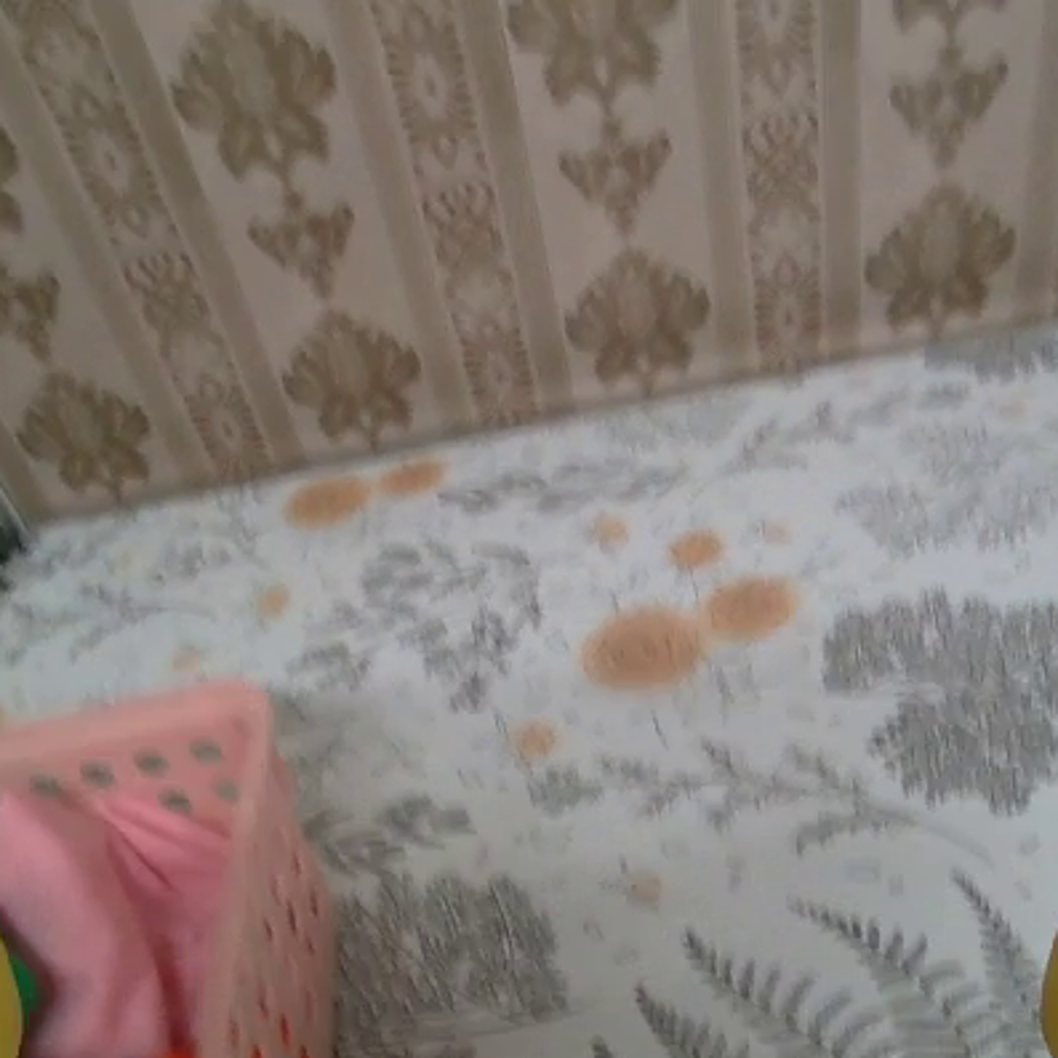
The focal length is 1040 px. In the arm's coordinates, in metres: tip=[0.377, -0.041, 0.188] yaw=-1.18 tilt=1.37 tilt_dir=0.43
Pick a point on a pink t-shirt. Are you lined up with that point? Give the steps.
Pink t-shirt: at (86, 934)
Spot straight below the gripper: below the image
Gap right in the image ≈ -0.121 m
Gap up in the image ≈ 0.086 m
Image right, in the arm's axes = (cos(yaw), sin(yaw)) = (cos(-1.18), sin(-1.18)) = (0.381, -0.925)
Image up, in the arm's axes = (-sin(yaw), cos(yaw)) = (0.925, 0.381)
Move = gap right * image right + gap up * image up = -0.121 * (0.381, -0.925) + 0.086 * (0.925, 0.381) = (0.033, 0.145) m
Target = tip + move = (0.377, -0.041) + (0.033, 0.145) = (0.410, 0.104) m
Distance to move = sqrt(0.033^2 + 0.145^2) = 0.149 m
Lined up (within 0.02 m)? 0.149 >= 0.02, so no
